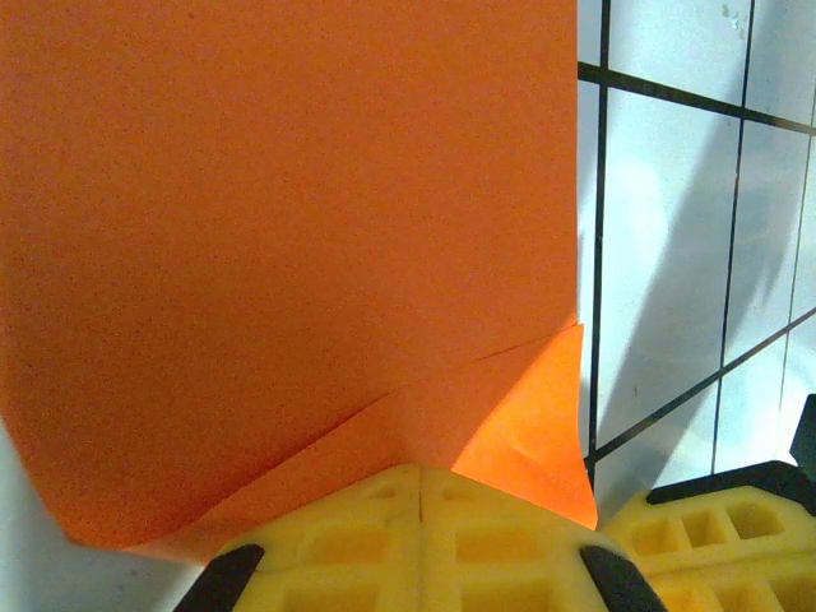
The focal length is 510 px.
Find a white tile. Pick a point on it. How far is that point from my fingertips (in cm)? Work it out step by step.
Where the fingertips would meet: at (413, 492), depth ≈ 9.4 cm
White tile: at (670, 152), depth ≈ 14.9 cm
Ahead = object depth − fingertip depth = 14.9 − 9.4 = 5.5 cm
Right of the fingertips ≈ 7.7 cm
Down from the fingertips ≈ -8.1 cm
Distance = √(ahead² + right² + down²) = √(5.5² + 7.7² + (-8.1)²) = 12.5 cm
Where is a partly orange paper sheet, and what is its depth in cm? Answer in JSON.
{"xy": [287, 213], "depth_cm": 7.2}
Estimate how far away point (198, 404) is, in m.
0.067
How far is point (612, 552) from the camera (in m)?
0.063
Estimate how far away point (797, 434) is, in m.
0.153
